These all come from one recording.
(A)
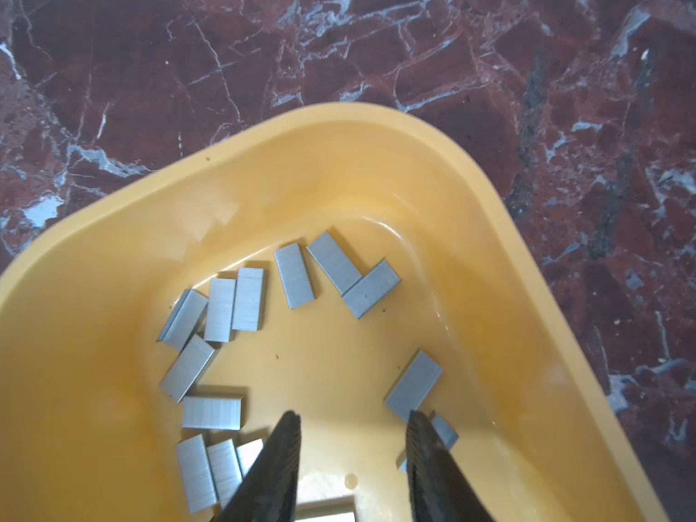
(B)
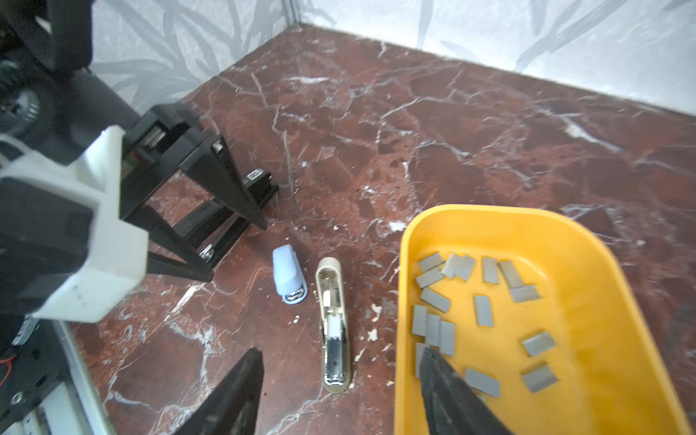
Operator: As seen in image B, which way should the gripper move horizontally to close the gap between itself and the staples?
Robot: right
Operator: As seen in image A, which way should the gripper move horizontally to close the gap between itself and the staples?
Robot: left
